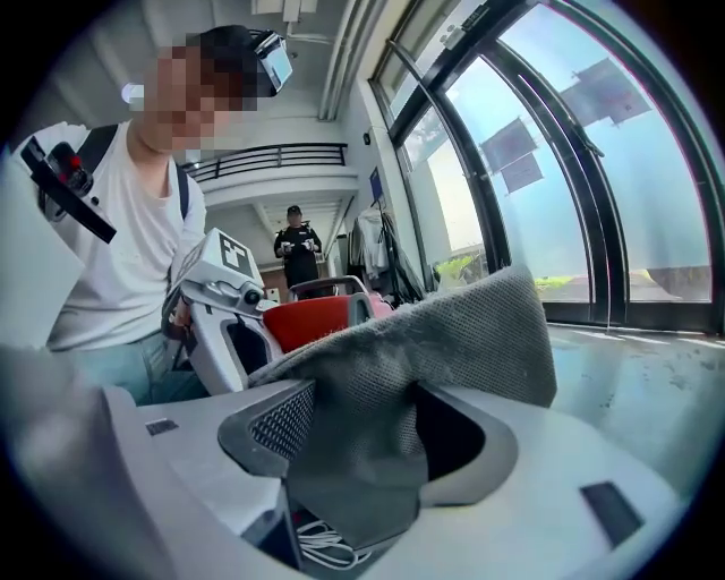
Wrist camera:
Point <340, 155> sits 280 cm from the camera.
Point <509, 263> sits 105 cm from the camera.
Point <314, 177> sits 252 cm from the camera.
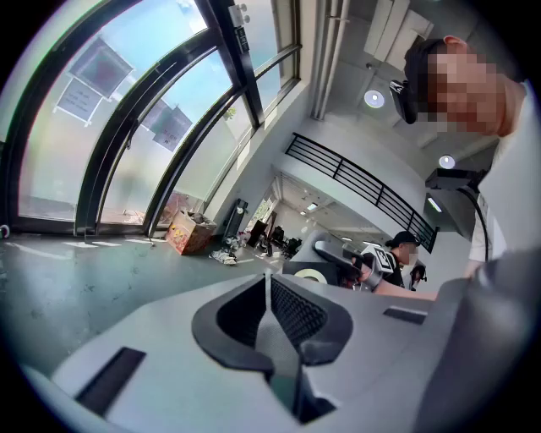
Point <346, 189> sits 292 cm from the camera.
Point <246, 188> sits 269 cm from the camera.
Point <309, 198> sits 456 cm from the camera.
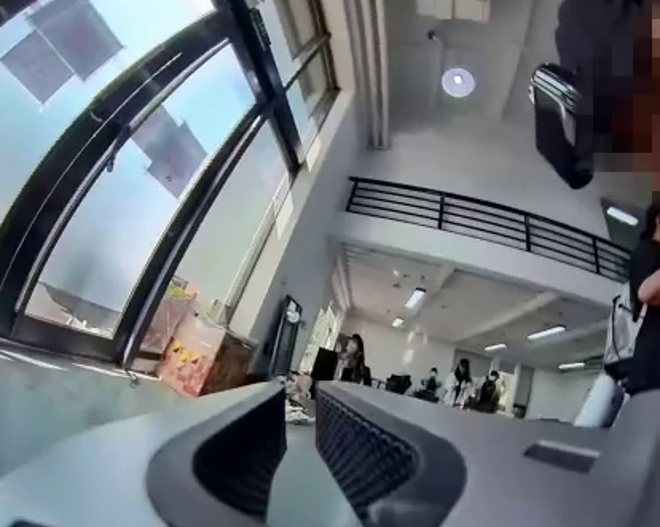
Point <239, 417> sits 7 cm from the camera.
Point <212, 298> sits 189 cm from the camera.
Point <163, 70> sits 91 cm from the camera.
